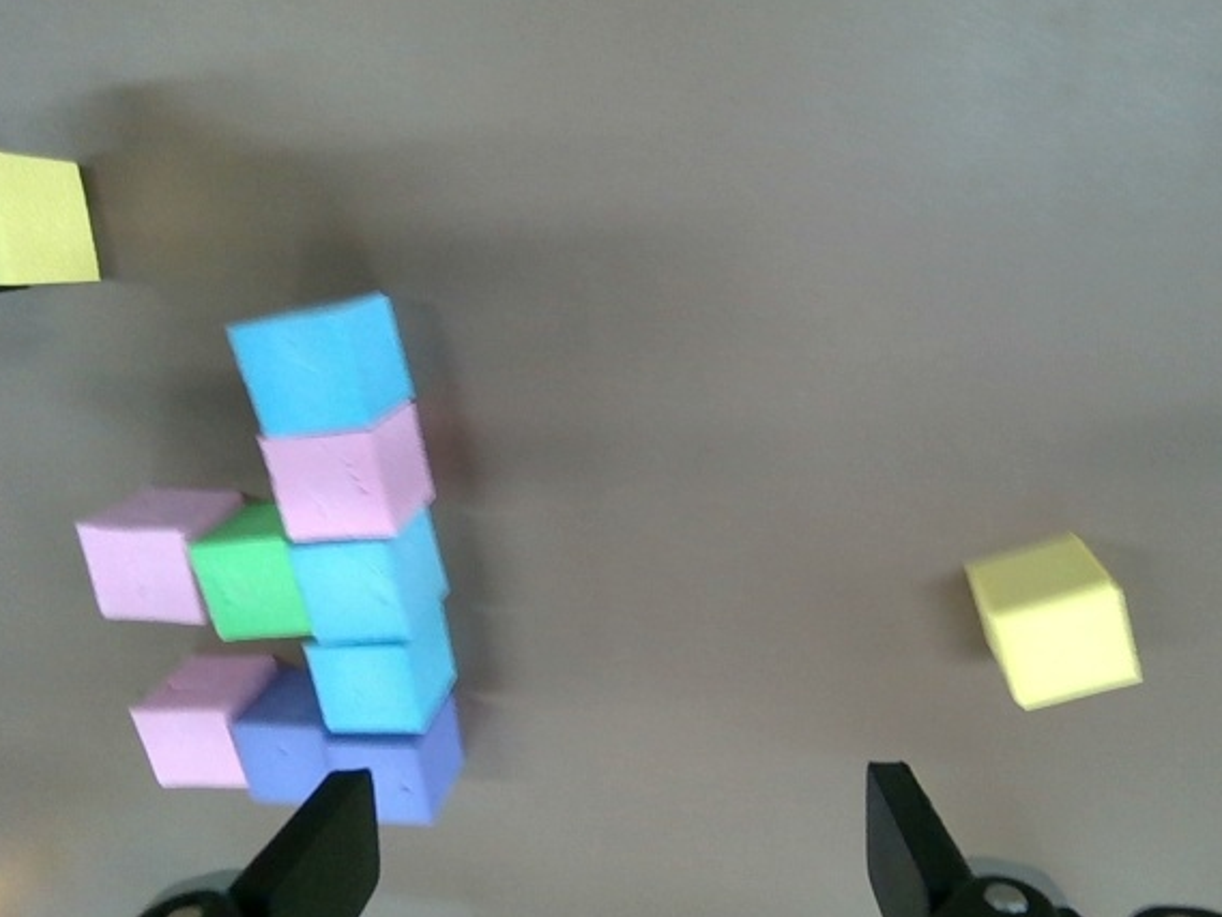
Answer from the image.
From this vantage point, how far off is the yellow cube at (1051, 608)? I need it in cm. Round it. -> 42 cm
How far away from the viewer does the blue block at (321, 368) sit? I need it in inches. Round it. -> 17 in
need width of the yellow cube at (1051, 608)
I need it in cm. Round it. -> 7 cm
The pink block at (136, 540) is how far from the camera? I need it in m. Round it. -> 0.48 m
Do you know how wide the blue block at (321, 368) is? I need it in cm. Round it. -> 8 cm
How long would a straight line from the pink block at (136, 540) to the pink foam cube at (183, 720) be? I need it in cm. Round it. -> 12 cm
